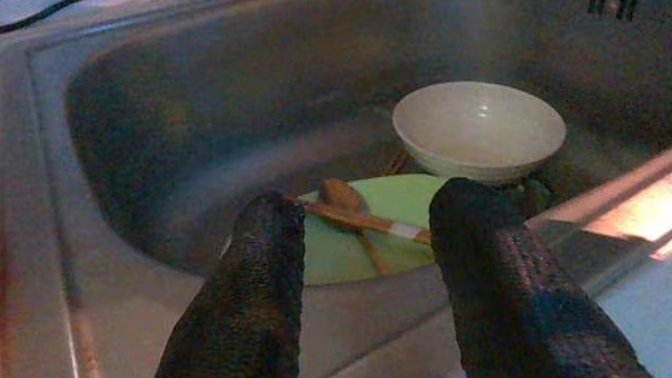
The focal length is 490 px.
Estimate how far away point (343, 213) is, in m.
0.427
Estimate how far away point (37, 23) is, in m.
0.433
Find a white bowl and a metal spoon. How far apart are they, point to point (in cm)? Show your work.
White bowl: at (488, 134), depth: about 48.0 cm
Metal spoon: at (335, 192), depth: about 44.5 cm
Difference in the image plane: about 16.2 cm
Depth difference = 48.0 - 44.5 = 3.5 cm
Distance = sqrt(difference in the image plane^2 + depth difference^2) = sqrt(16.2^2 + 3.5^2) = 16.6 cm
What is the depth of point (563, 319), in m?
0.061
